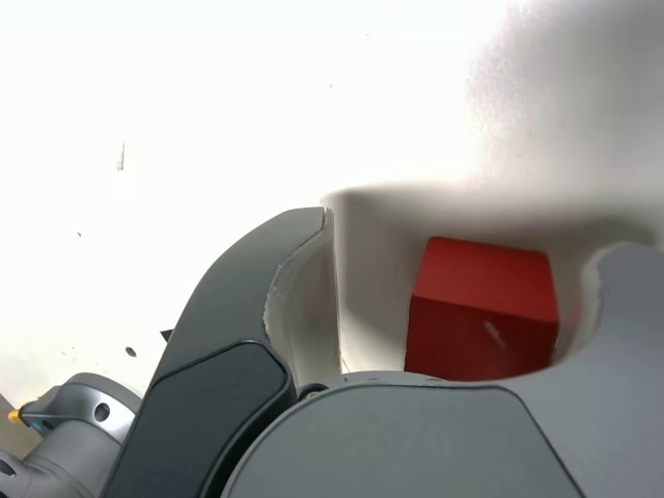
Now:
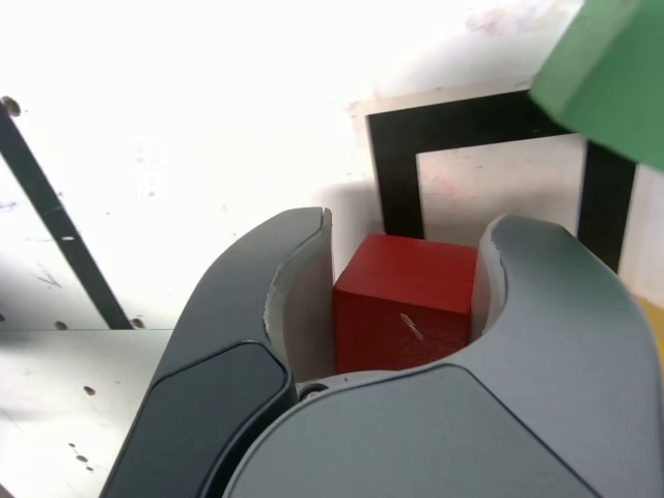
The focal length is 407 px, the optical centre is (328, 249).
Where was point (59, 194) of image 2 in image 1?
hidden
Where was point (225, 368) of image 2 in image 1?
on the gripper
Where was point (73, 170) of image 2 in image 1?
hidden
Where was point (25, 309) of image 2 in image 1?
hidden
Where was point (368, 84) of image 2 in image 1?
hidden
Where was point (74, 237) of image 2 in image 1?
hidden
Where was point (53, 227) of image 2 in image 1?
hidden
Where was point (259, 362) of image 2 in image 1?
on the gripper
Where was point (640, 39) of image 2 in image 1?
out of view
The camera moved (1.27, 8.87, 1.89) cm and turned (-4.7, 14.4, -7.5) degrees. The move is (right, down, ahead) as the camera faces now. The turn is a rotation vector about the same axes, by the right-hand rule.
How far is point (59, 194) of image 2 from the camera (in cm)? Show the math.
Match in image 1: hidden, so can't triangulate
Depth ≈ 21.4 cm
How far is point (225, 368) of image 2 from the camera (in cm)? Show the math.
Match in image 1: it moves with the camera, so can't triangulate
Depth ≈ 7.0 cm
